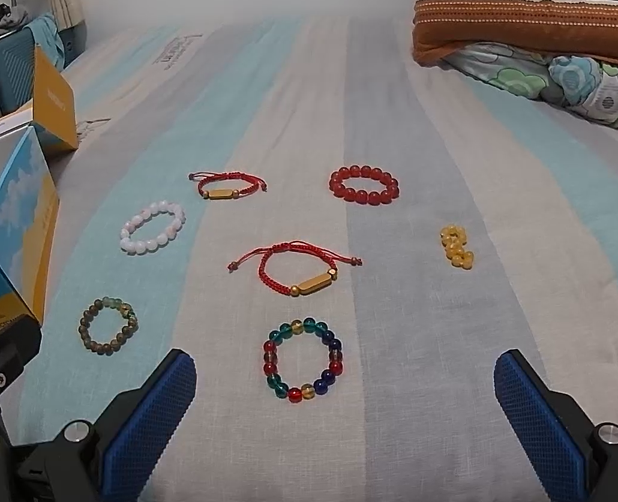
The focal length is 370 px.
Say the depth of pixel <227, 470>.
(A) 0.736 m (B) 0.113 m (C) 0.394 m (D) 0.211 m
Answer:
D
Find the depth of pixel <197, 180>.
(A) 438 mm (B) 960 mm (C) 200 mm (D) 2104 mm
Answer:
A
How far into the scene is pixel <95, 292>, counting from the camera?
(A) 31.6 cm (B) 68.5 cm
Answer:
A
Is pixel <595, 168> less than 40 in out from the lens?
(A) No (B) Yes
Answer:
B
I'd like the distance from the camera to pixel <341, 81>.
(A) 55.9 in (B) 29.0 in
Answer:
B
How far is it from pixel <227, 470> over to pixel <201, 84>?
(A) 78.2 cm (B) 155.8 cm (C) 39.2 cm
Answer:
A
